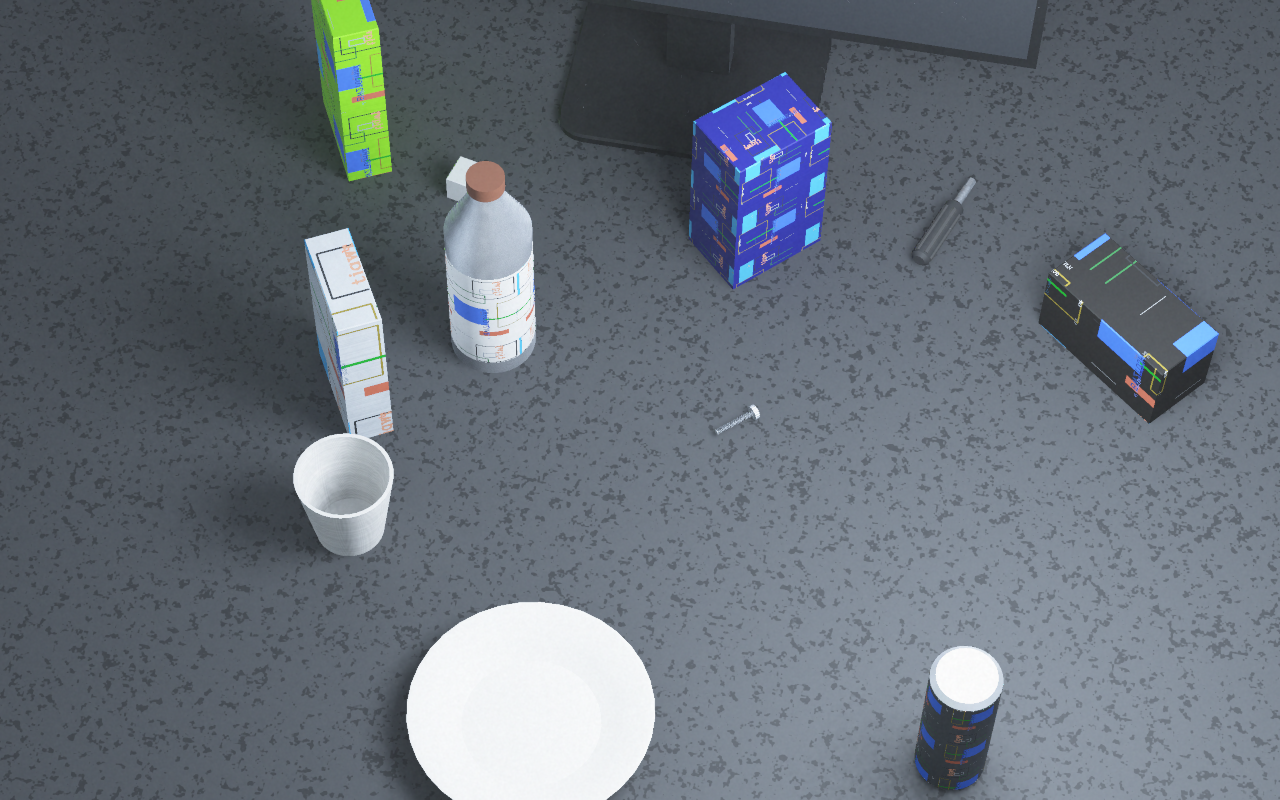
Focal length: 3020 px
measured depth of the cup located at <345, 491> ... 2.38 m
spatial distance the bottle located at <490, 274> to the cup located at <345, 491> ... 0.21 m
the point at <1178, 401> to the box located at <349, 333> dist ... 0.68 m
